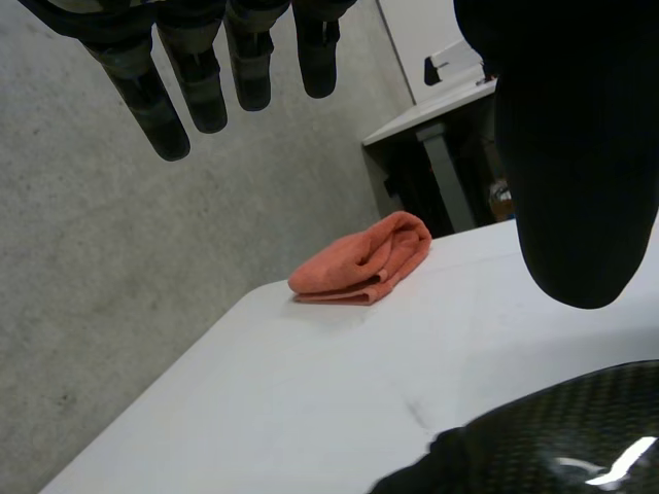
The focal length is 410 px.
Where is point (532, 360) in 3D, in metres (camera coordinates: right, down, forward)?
(0.181, 0.099, 0.360)

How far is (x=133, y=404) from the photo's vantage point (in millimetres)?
647

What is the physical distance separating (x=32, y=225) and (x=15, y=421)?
271 mm

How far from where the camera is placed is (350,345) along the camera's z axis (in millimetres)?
518

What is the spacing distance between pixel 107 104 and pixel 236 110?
37.0 cm

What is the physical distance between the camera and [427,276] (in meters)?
0.605

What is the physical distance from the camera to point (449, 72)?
1943 millimetres

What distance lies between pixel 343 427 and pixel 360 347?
0.130m

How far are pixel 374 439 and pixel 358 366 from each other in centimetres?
11.6

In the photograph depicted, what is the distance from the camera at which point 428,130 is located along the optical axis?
161.3 centimetres

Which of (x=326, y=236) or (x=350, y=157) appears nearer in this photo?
(x=326, y=236)

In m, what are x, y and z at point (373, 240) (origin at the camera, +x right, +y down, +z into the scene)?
(0.065, -0.015, 0.615)

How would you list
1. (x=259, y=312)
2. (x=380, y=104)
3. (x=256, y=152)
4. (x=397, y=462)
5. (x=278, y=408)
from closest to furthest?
(x=397, y=462) < (x=278, y=408) < (x=259, y=312) < (x=256, y=152) < (x=380, y=104)

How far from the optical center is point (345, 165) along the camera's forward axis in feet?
5.079

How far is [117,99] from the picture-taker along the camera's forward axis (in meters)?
0.768

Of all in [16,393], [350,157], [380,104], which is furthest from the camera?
[380,104]

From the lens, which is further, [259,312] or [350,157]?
[350,157]

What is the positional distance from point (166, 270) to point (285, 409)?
43.9 centimetres

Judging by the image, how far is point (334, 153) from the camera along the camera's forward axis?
1.486 m

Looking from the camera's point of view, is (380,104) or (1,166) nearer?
(1,166)

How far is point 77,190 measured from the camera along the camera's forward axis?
66.3 cm

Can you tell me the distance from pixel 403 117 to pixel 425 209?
0.452 meters

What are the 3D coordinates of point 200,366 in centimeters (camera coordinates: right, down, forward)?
(-21.5, 19.3, 66.6)
